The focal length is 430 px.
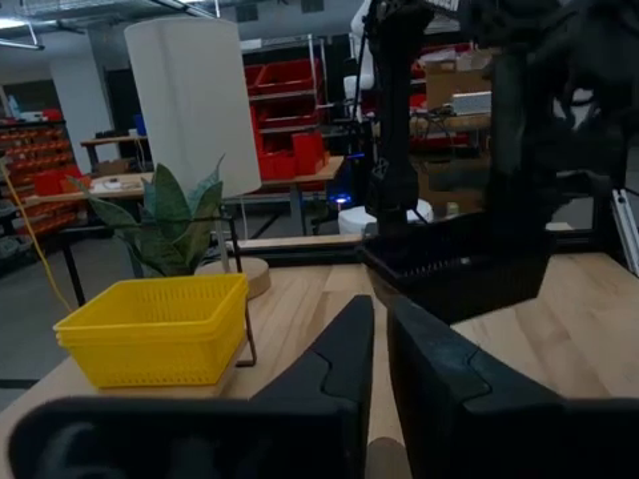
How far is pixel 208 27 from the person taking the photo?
2.005 ft

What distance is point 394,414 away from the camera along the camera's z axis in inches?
16.30

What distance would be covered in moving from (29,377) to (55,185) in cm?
140.5

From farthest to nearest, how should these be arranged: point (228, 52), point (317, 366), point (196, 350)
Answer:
point (228, 52) → point (196, 350) → point (317, 366)

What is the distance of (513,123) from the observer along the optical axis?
1.275 ft

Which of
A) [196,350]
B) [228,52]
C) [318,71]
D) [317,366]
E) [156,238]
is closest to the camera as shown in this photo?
[317,366]

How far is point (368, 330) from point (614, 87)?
1.189 ft

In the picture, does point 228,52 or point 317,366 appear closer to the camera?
point 317,366

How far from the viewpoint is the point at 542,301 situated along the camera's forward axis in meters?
0.598

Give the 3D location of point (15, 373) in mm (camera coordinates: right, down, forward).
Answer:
(-1510, 667, 2218)

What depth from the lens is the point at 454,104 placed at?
88.27 inches

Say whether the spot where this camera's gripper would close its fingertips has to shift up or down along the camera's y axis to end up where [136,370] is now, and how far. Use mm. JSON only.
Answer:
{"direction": "down", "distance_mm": 104}

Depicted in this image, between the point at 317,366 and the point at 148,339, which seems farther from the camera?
the point at 148,339

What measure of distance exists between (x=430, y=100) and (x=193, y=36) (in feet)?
6.973

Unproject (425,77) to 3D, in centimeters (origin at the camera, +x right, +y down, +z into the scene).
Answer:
(62.1, -94.6, 248.7)

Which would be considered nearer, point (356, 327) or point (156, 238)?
point (356, 327)

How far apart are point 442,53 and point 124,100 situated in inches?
149.45

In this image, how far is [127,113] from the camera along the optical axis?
491.9 centimetres

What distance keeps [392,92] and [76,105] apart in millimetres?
5188

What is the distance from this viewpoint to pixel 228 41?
0.639 m

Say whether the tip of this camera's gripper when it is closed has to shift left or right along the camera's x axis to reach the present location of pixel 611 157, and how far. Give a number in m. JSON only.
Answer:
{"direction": "right", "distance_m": 0.227}

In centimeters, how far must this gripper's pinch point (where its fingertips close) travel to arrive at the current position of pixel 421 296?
25.5

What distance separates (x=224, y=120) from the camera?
0.648 meters

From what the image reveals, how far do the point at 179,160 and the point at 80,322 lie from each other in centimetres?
28.1

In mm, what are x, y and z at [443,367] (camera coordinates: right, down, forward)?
(20, 21, 68)

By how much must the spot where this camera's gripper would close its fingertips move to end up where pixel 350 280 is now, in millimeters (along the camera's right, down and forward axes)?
(38, 50, 639)

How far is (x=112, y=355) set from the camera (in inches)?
16.25
